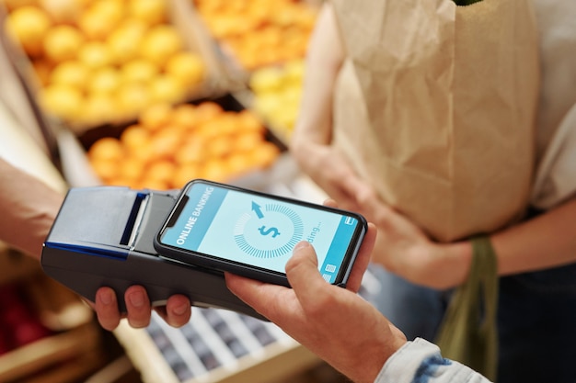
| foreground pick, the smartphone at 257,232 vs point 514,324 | the smartphone at 257,232 |
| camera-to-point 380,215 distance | 85.4 centimetres |
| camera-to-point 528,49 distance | 75.6 centimetres |
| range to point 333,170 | 89.2 centimetres |
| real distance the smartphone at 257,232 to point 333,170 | 21.6 centimetres |
